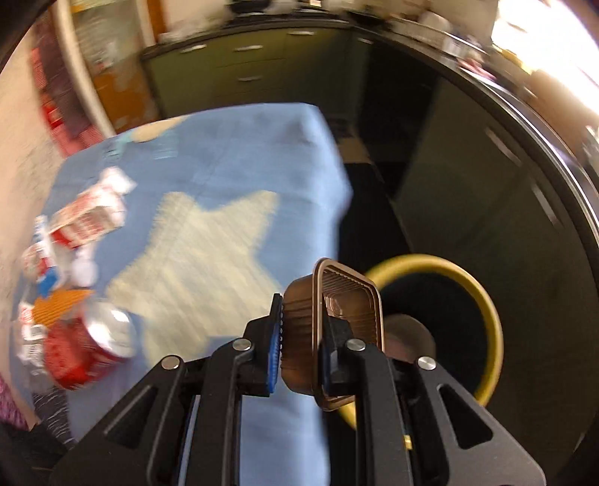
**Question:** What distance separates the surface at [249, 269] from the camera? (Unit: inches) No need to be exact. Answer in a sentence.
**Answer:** The camera sees the surface at [249, 269] at a depth of 8 inches.

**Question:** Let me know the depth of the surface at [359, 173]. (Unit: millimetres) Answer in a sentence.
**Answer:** Looking through the camera, the surface at [359, 173] is about 1220 millimetres away.

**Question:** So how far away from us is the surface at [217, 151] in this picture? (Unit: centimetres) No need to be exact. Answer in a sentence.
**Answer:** The z-distance from the camera to the surface at [217, 151] is 30 centimetres.

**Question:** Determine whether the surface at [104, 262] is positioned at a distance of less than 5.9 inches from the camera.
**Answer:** no

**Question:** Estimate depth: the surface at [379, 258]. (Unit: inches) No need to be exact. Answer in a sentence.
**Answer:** The surface at [379, 258] lies at roughly 37 inches from the camera.

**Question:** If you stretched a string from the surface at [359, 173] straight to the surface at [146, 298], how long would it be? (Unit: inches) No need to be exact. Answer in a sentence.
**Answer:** The segment joining the surface at [359, 173] and the surface at [146, 298] has a length of 49 inches.

